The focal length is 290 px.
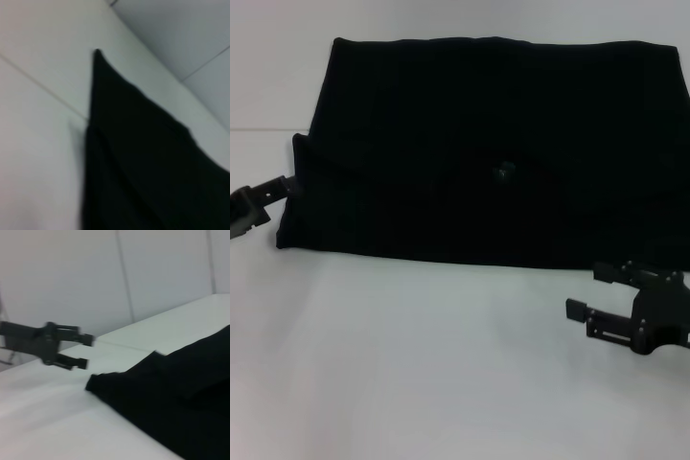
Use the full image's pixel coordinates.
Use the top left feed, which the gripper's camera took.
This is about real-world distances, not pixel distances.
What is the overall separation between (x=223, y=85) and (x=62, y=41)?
0.726 meters

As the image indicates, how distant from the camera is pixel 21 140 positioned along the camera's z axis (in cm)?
24.1

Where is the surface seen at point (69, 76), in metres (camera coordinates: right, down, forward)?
(-0.059, -0.050, 0.378)

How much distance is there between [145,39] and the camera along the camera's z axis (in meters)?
0.884

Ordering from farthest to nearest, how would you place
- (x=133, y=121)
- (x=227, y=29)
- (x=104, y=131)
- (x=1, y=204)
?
1. (x=227, y=29)
2. (x=133, y=121)
3. (x=104, y=131)
4. (x=1, y=204)

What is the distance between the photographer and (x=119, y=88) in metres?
0.484

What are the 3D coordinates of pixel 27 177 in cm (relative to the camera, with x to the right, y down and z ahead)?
(-6.7, 4.8, 22.4)

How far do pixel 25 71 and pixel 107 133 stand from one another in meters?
0.121

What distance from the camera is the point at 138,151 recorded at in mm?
398

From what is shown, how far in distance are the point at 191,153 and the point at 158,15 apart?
1.479 feet

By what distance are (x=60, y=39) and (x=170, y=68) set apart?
58.7 centimetres

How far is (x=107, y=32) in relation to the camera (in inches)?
25.25

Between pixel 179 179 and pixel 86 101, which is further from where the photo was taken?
pixel 179 179

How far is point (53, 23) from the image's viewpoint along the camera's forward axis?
439mm

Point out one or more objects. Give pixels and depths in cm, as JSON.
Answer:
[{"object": "shirt", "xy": [152, 168], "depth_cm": 40.0}]

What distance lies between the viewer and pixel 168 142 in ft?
1.672

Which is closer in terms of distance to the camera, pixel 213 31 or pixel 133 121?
pixel 133 121

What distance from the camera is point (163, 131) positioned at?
20.73 inches
